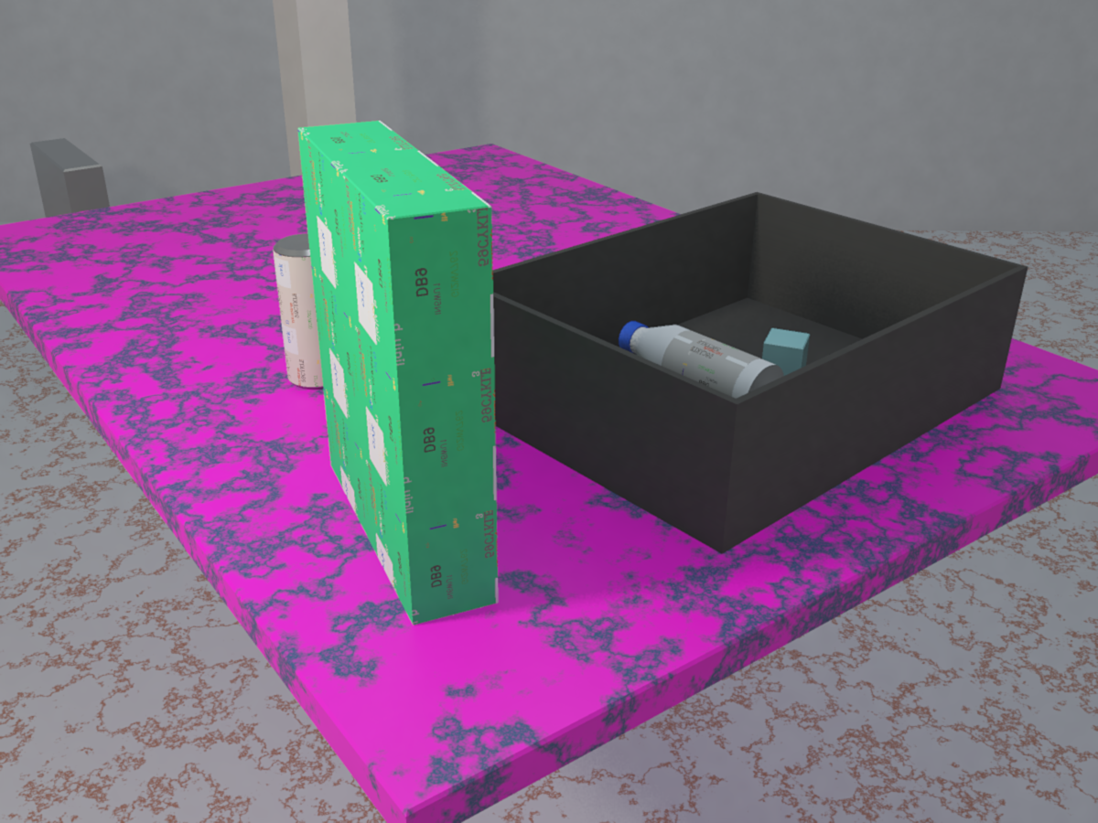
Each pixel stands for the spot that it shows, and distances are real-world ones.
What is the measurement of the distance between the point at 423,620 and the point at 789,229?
0.629m

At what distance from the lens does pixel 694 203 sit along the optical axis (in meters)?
3.689

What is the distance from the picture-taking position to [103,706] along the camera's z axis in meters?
1.659

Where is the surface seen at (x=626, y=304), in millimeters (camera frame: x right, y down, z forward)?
(76, -104, 1062)

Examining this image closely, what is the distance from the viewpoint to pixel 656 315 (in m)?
1.099

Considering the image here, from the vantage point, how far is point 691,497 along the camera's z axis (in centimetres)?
77.7

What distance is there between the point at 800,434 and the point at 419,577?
296 millimetres

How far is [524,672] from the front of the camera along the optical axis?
660 millimetres

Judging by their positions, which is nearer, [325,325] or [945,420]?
[325,325]

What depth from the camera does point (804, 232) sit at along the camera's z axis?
111.2 centimetres

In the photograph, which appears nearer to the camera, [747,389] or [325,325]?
[325,325]

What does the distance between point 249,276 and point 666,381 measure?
2.178ft

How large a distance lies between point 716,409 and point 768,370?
206 mm

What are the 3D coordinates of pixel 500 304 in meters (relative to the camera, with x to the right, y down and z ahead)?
(-0.040, -0.087, 0.877)

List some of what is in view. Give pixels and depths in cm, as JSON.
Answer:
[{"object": "block", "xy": [786, 349], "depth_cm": 99.7}]

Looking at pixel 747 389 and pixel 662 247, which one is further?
pixel 662 247

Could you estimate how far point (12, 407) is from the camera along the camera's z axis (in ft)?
8.273

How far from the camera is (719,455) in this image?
2.436ft
